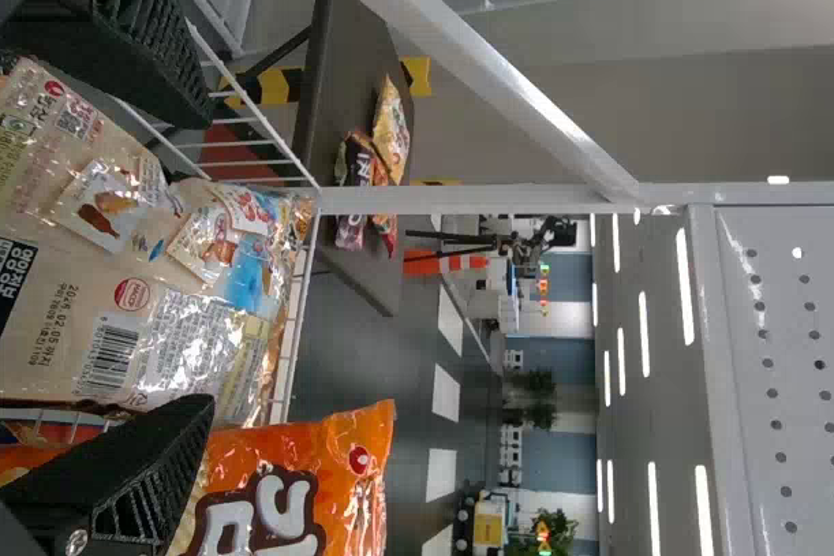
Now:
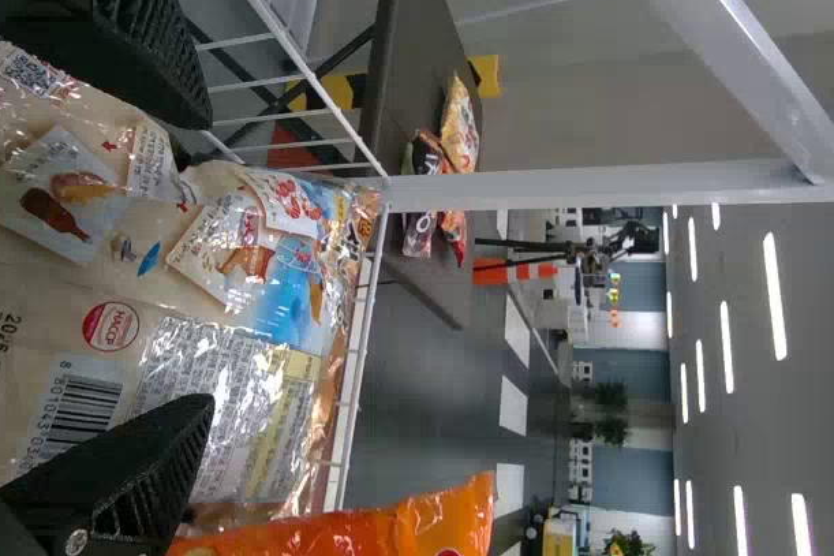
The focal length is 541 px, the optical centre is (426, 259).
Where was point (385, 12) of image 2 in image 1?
[320, 25]
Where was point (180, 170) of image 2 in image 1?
[168, 186]
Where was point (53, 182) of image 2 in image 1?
[96, 199]
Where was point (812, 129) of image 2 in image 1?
[598, 168]
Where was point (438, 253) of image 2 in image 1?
[370, 244]
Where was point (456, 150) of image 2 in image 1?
[387, 149]
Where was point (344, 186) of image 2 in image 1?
[286, 195]
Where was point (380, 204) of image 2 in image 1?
[313, 208]
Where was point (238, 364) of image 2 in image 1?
[212, 323]
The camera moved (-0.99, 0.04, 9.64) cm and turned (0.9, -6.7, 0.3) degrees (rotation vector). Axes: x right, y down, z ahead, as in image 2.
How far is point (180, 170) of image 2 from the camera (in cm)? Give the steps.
In image 1: (168, 186)
Lens distortion: small
Corrected for the turn = (168, 186) rotated by (-0.9, 6.7, -0.3) degrees = (242, 199)
Disparity in x = 242 - 180 = 62 px
Pixels from centre = 242 - 426 = -184 px
Depth = (focal length × move right - pixels from centre × move ahead) / disparity = (541 × (-0.99) - (-184) × 9.64) / 62 = (-535.59 - (-1773.76)) / 62 = 1238.17 / 62 = 20.0 cm
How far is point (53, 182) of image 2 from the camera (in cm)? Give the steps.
In image 1: (96, 199)
Lens distortion: small
Corrected for the turn = (96, 199) rotated by (-0.9, 6.7, -0.3) degrees = (178, 212)
Disparity in x = 178 - 53 = 125 px
Pixels from centre = 178 - 426 = -248 px
Depth = (focal length × move right - pixels from centre × move ahead) / disparity = (541 × (-0.99) - (-248) × 9.64) / 125 = (-535.59 - (-2390.72)) / 125 = 1855.13 / 125 = 14.8 cm
